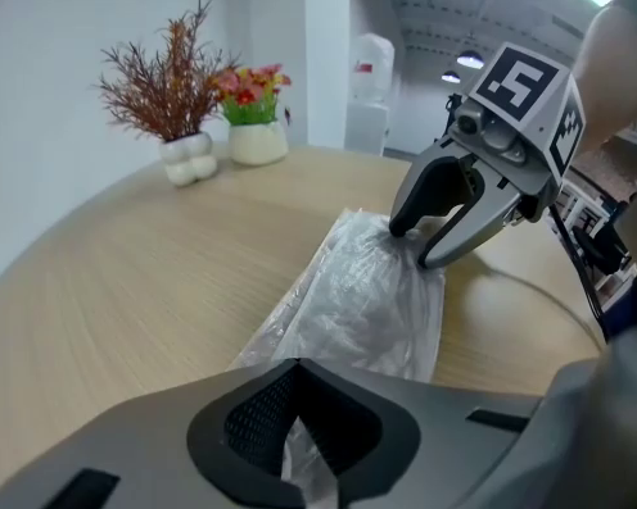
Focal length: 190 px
<question>Which is the more distant of pixel (x=238, y=278) and pixel (x=346, y=351)?</question>
<answer>pixel (x=238, y=278)</answer>
<question>Could you figure out which of pixel (x=433, y=349) and pixel (x=311, y=255) is farther away?</question>
<answer>pixel (x=311, y=255)</answer>
<question>distance pixel (x=238, y=278) and pixel (x=421, y=109)</question>
<answer>~474.9 cm</answer>
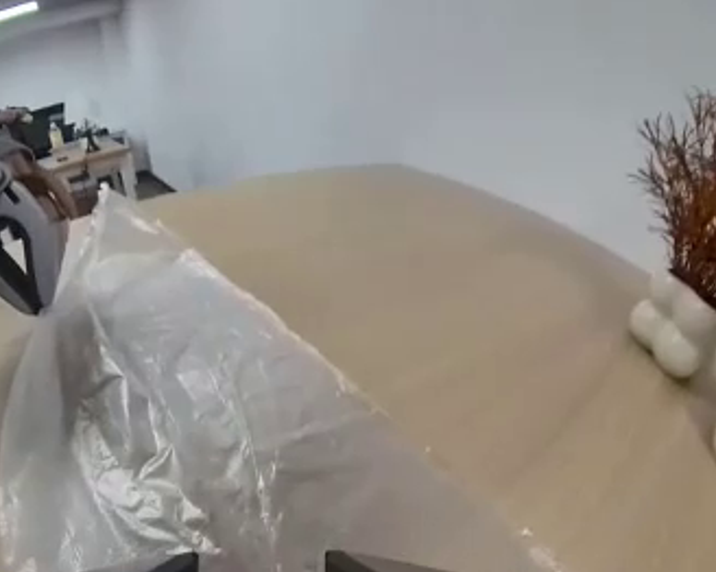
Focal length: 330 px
<question>Which is the more distant of pixel (x=175, y=201) and pixel (x=3, y=562)?</question>
<answer>pixel (x=175, y=201)</answer>
<question>Could you figure out which of pixel (x=461, y=492) and pixel (x=311, y=527) is farther away?</question>
<answer>pixel (x=461, y=492)</answer>
<question>distance pixel (x=3, y=562) and pixel (x=175, y=201)</question>
<answer>~58.7 cm</answer>
